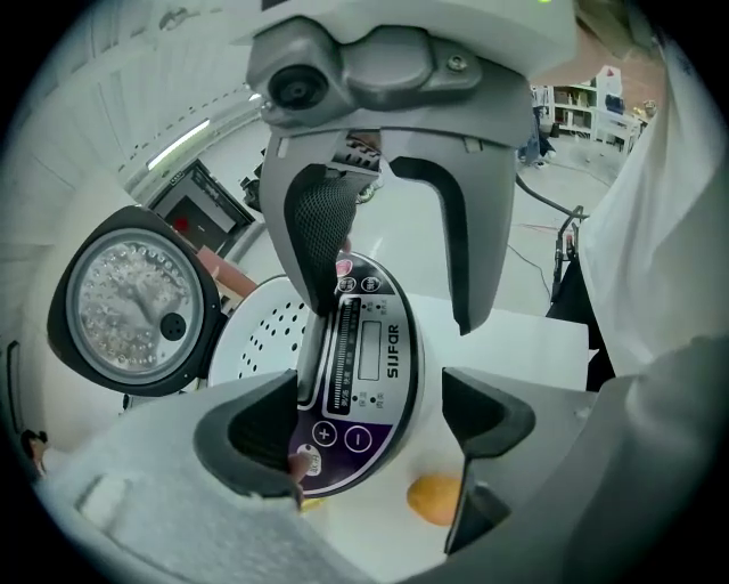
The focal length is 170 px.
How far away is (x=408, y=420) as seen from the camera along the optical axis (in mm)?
85

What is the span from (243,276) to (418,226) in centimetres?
231.0

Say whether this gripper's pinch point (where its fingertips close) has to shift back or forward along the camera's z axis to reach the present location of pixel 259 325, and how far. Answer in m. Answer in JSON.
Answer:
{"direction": "forward", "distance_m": 0.172}

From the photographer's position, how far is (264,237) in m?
3.65

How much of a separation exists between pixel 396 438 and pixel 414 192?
2.41m

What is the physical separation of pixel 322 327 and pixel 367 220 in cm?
212.7

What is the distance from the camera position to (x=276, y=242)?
108 millimetres

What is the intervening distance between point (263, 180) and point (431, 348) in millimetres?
318

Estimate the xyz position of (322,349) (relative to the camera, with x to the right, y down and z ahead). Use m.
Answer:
(-0.031, 0.043, 0.112)

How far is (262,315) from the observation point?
0.28 metres

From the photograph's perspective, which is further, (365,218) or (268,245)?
(268,245)

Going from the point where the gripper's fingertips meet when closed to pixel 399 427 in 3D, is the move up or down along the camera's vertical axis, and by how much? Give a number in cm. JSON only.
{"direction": "down", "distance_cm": 2.8}

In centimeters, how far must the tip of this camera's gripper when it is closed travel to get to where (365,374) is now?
1.4

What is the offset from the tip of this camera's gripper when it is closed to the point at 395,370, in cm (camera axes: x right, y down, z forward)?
(1.0, -0.1, -1.0)

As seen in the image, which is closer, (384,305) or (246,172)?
(384,305)

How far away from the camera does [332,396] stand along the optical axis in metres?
0.09

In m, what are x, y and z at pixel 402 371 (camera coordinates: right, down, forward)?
(0.022, 0.052, 0.099)

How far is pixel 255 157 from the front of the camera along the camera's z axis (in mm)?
3454

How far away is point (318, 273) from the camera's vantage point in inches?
4.80

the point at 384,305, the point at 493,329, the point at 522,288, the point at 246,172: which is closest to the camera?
the point at 384,305

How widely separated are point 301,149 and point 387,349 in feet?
0.42

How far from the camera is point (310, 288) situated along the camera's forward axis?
0.396 ft

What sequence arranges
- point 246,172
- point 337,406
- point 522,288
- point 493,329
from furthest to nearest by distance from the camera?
1. point 246,172
2. point 522,288
3. point 493,329
4. point 337,406

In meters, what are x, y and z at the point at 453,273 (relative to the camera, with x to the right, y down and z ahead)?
(0.048, -0.008, 0.090)

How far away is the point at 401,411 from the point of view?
8.6cm

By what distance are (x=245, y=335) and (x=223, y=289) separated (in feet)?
6.84

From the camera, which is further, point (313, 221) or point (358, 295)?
point (358, 295)
